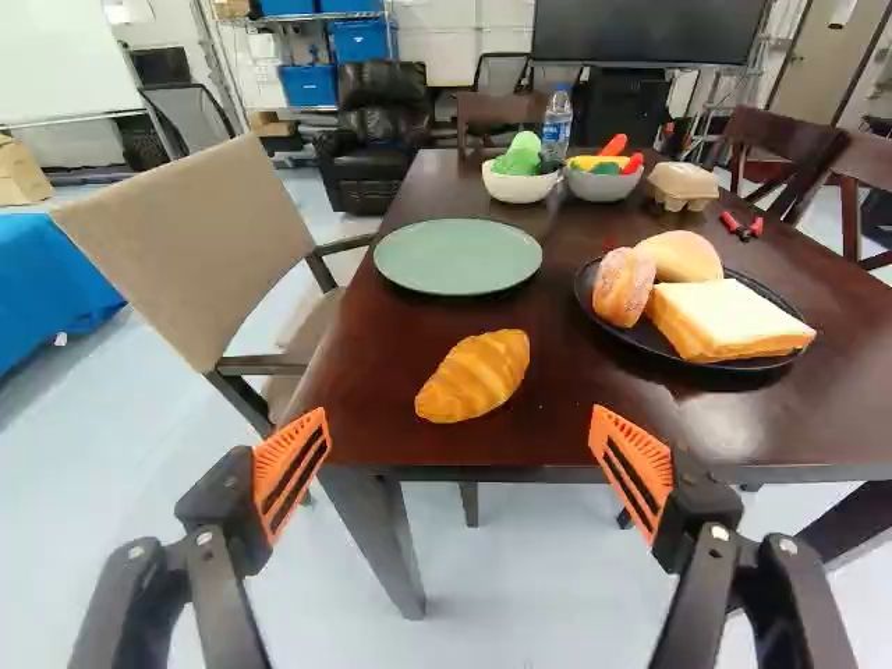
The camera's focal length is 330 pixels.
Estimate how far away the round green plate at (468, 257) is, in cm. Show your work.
True size ~ 25.4 cm
Opposite edges: (372, 257), (541, 257)
Size in pixels = 541 - 372 = 169 px
Depth = focal length * true size / size in pixels = 330 * 25.4 / 169 = 49.6 cm
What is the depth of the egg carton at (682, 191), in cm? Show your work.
True size ~ 9.6 cm
Opposite edges: (682, 163), (682, 209)
Size in pixels = 209 - 163 = 46 px
Depth = focal length * true size / size in pixels = 330 * 9.6 / 46 = 68.9 cm
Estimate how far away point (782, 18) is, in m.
3.02
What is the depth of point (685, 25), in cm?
234.4
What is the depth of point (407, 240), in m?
0.56
